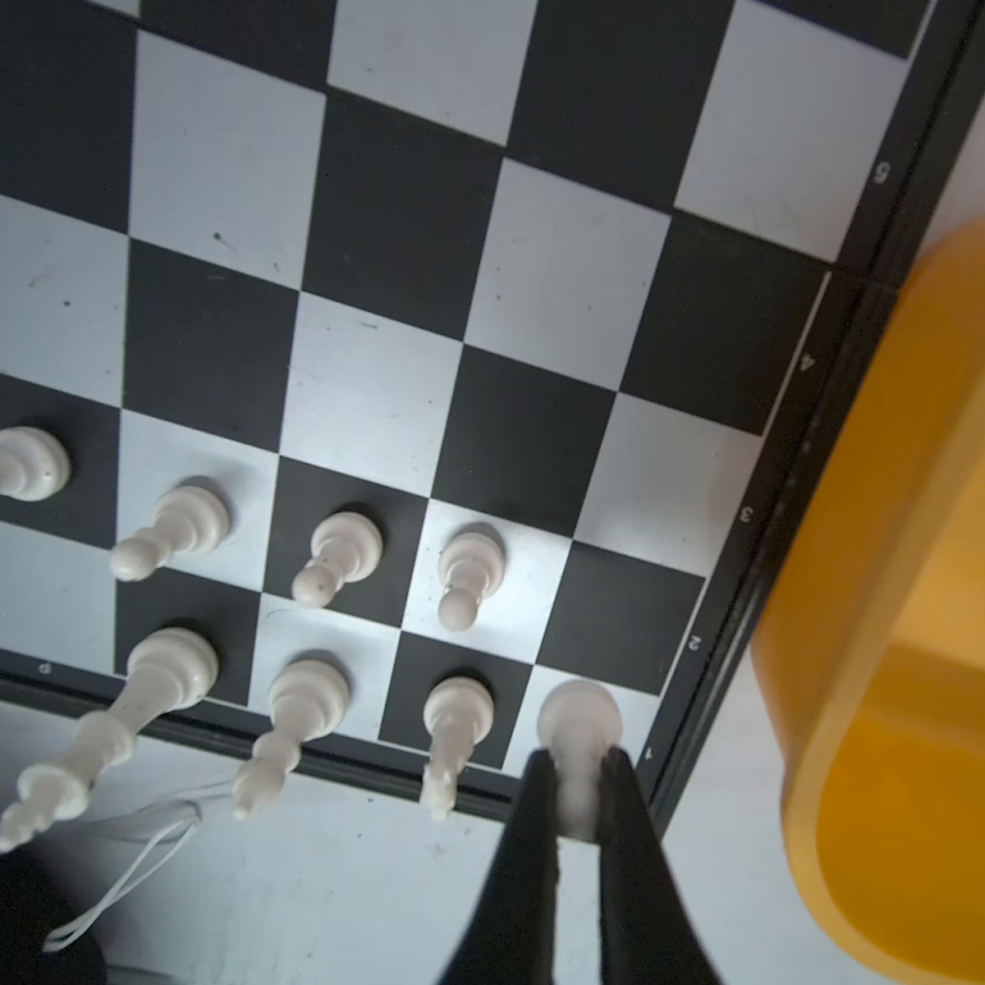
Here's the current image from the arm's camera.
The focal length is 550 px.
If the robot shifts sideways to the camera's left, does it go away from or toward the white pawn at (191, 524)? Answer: Toward.
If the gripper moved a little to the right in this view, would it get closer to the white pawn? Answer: No.
